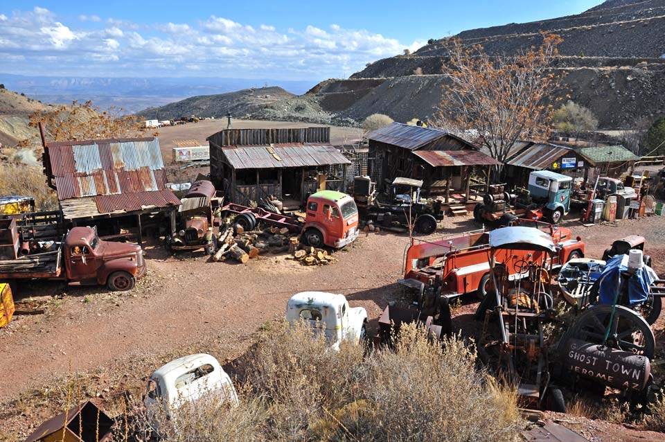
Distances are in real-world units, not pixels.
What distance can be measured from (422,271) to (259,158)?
11.3 metres

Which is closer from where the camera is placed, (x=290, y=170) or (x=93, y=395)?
(x=93, y=395)

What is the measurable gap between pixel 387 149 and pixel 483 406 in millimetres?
22638

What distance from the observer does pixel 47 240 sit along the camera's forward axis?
1622cm

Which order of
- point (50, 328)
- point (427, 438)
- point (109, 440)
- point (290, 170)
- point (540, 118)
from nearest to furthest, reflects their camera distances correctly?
1. point (427, 438)
2. point (109, 440)
3. point (50, 328)
4. point (290, 170)
5. point (540, 118)

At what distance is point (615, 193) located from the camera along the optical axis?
76.3ft

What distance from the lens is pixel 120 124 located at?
31.3 metres

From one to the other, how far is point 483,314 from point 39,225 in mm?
15333

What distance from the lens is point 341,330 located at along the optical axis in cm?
999

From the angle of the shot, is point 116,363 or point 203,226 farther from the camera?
point 203,226

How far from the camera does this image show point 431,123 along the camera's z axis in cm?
3697

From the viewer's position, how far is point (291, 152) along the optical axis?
23.6m

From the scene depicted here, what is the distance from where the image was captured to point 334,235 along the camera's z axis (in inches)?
691

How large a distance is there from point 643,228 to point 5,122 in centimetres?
6424

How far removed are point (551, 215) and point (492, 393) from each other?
56.9 feet

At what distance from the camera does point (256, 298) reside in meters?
14.1

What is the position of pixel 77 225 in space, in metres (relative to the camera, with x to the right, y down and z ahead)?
(-9.20, 0.16, 17.06)

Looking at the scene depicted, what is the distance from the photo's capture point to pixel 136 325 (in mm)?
12430

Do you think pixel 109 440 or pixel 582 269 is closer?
pixel 109 440

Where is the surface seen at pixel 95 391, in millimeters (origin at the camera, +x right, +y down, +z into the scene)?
(-4850, 3476, 9680)

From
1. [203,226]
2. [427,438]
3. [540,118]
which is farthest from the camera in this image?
[540,118]

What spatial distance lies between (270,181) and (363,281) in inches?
447

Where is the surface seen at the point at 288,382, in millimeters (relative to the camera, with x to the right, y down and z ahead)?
(-691, 2541, 7438)
